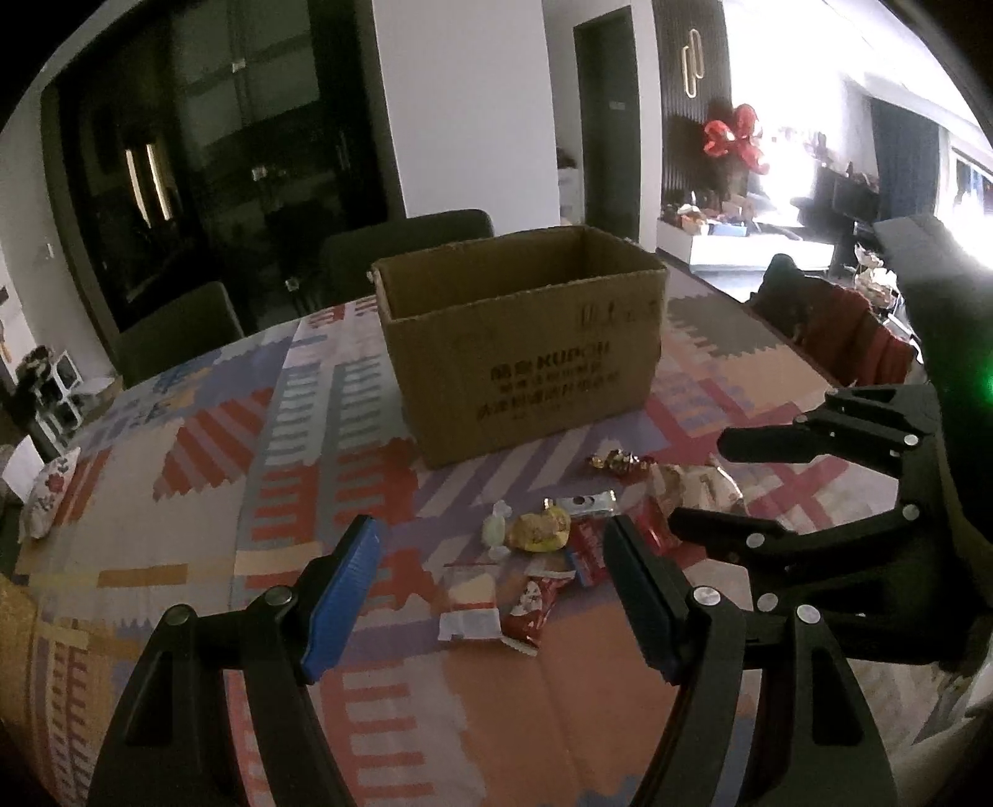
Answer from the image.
comparing the yellow packet near (541, 530) and the cardboard box near (527, 361), the one that's actually smaller is the yellow packet.
For the cardboard box near (527, 361) versus the white pouch near (471, 606) in the camera frame, the vertical direction is up.
The cardboard box near (527, 361) is the target; the vertical direction the yellow packet near (541, 530) needs to travel in the image is up.
